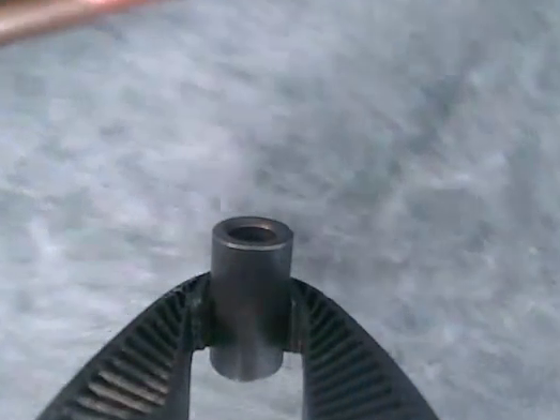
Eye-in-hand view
Q1. Looking at this photo, what's the depth of the black sleeve at pixel column 252, row 260 (cm)? Reply in plain English.
A1. As far as I can tell, the black sleeve at pixel column 252, row 260 is 10.6 centimeters from the camera.

Q2. What's the distance from my viewpoint to the point at column 155, row 169 (cm)? Reply in plain English.
A2. The point at column 155, row 169 appears at a camera distance of 13.1 centimeters.

Q3. how far is it the black sleeve at pixel column 252, row 260 to the point at column 167, row 2
Give it in cm. Reply in plain English.
A3. The segment joining the black sleeve at pixel column 252, row 260 and the point at column 167, row 2 has a length of 6.7 centimeters.

